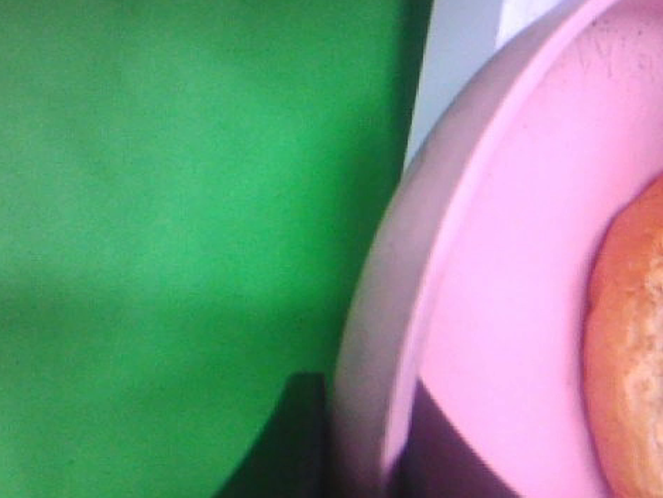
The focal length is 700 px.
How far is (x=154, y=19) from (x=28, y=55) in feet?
0.099

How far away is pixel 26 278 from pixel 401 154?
0.353 feet

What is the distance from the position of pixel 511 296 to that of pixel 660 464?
0.045 metres

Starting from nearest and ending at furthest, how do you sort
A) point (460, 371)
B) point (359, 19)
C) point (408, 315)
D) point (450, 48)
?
point (408, 315) → point (460, 371) → point (450, 48) → point (359, 19)

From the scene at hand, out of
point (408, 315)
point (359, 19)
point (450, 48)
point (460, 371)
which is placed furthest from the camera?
point (359, 19)

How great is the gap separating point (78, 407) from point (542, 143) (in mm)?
122

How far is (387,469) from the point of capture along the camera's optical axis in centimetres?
9.0

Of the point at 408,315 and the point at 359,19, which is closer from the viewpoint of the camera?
the point at 408,315

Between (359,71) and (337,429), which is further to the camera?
(359,71)

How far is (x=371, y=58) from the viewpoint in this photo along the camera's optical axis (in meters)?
0.201

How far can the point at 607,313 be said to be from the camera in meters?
0.152

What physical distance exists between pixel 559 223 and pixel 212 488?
0.114 metres

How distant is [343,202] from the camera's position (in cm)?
20.2

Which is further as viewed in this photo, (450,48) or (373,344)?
(450,48)

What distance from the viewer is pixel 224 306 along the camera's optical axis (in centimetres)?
18.6

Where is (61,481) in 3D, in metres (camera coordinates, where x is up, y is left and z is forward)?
(-0.055, 0.064, 0.170)

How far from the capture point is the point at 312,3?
0.190 meters

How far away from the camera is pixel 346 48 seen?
19.7 cm

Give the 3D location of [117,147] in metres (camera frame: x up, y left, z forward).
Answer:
(0.024, 0.050, 0.167)

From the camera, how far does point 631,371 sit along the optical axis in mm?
145

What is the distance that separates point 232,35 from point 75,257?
0.067 m

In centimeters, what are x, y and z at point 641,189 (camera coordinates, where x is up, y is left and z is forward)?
(1.3, -7.0, 16.0)

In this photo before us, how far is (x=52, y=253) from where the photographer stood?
0.162m
